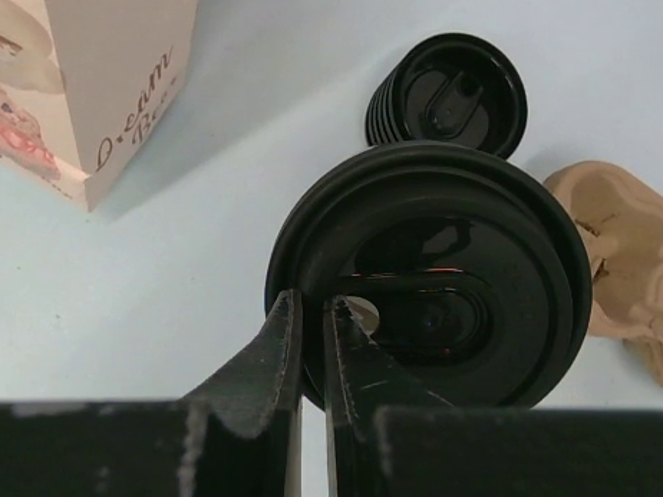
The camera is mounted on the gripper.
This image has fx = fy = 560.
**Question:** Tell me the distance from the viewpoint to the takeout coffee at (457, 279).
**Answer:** Around 14.8 cm

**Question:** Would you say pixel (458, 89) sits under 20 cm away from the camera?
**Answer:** No

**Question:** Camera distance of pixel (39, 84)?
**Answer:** Around 21.1 cm

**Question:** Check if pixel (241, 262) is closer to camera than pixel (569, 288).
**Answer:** No

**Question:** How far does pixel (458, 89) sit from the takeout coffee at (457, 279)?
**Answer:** Around 24.6 cm

